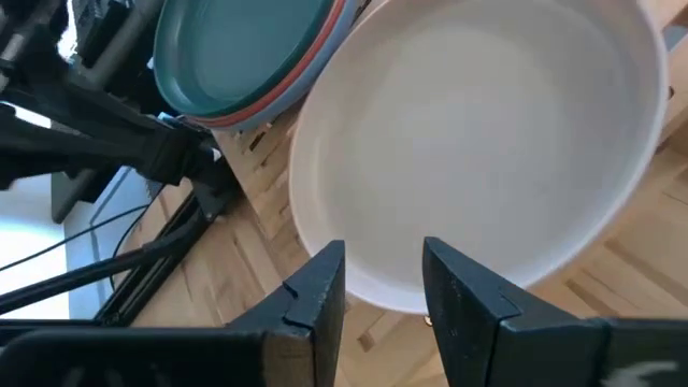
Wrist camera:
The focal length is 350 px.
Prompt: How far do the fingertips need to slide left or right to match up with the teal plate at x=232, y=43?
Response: Left by 11 centimetres.

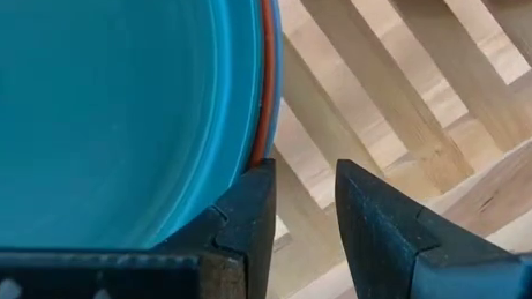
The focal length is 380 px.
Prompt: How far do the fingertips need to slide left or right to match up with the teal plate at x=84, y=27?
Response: Left by 8 centimetres.

